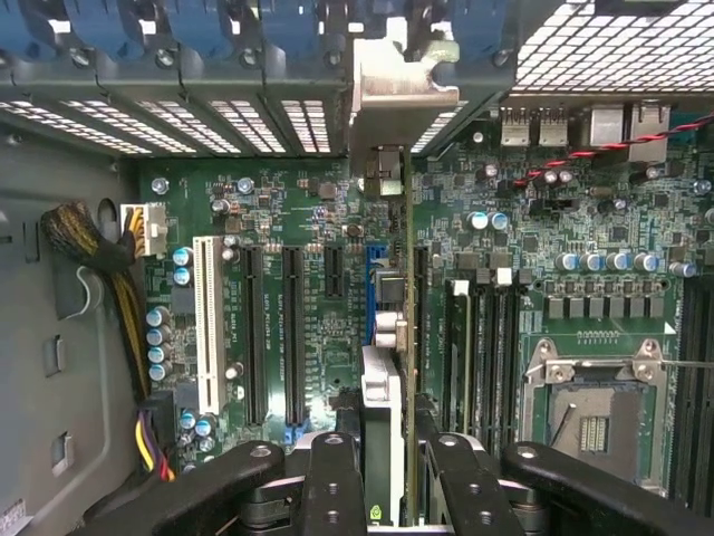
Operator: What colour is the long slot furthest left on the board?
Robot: Off-white
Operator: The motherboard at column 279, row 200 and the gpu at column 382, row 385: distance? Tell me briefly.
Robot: Around 4.6 in, point to point.
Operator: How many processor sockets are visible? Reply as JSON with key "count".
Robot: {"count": 1}
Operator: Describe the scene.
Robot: The view is into an open computer case, with a circuit board full of slots, capacitors and connectors. A black gripper reaches in from the bottom around an upright expansion card with a metal bracket. Bundled cables run down the left side, and a processor socket is on the right.
